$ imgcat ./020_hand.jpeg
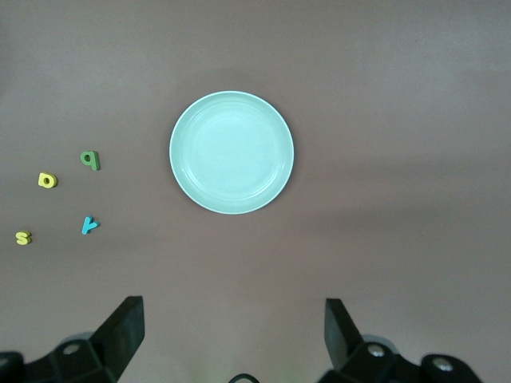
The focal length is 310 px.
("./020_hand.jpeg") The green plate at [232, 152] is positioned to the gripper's left.
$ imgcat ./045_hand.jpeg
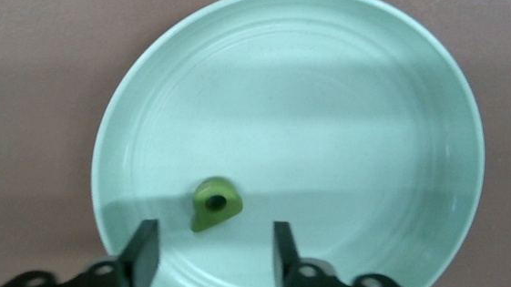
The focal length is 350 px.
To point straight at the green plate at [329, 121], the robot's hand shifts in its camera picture up.
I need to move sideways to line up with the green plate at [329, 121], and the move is 0.06 m right.
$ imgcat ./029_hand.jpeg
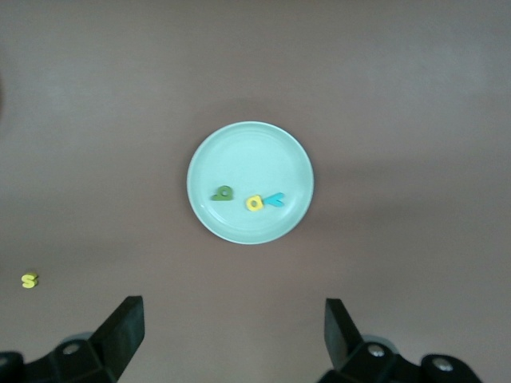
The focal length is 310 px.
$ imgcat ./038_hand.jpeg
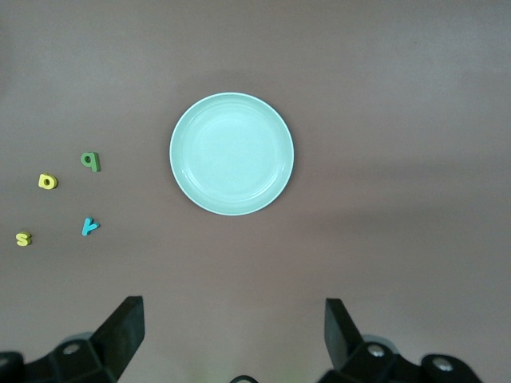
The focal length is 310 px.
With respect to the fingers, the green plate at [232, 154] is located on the left.
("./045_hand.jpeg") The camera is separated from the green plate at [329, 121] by 0.19 m.
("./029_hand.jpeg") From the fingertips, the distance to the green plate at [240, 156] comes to 0.35 m.
